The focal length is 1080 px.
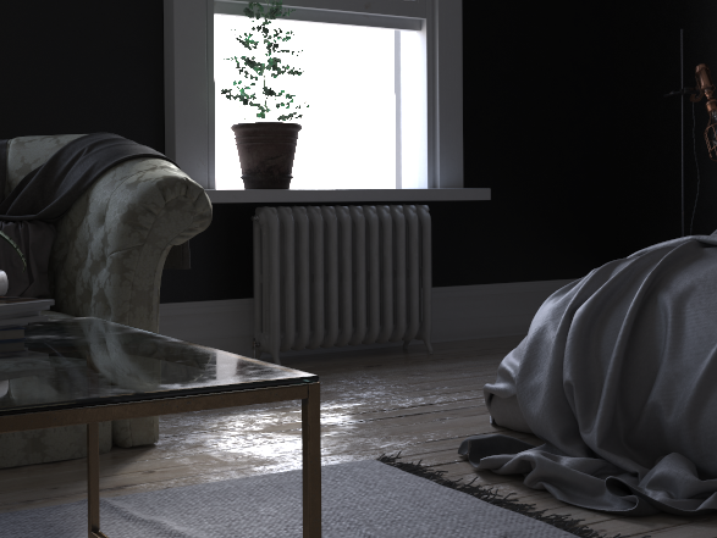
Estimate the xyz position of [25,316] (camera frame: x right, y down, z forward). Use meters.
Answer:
(-0.70, 0.10, 2.25)

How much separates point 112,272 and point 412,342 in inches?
116

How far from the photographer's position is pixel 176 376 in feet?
5.81

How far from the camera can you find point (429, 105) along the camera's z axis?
6.29m

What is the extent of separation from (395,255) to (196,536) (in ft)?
11.1

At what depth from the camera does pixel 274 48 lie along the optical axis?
17.8 ft

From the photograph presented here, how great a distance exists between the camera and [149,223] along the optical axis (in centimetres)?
371

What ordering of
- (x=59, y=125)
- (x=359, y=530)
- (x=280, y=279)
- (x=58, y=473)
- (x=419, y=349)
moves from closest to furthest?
(x=359, y=530), (x=58, y=473), (x=59, y=125), (x=280, y=279), (x=419, y=349)

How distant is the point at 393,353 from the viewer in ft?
19.9

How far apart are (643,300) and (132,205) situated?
173 cm

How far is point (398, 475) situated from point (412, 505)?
1.09 ft

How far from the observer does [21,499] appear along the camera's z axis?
310 centimetres

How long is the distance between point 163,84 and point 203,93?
22 cm

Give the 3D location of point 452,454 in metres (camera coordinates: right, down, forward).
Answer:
(0.31, 0.62, 3.68)

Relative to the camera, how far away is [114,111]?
211 inches

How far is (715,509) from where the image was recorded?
3004 millimetres

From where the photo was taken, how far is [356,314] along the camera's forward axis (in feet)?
19.2

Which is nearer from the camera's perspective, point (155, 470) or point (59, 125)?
point (155, 470)

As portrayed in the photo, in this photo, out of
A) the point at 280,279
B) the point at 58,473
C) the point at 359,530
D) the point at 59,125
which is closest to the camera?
the point at 359,530

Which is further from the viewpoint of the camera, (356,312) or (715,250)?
(356,312)

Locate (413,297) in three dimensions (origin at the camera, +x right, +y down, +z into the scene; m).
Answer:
(0.30, 0.15, 5.96)

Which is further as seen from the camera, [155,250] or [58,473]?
[155,250]

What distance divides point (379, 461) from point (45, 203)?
169 centimetres
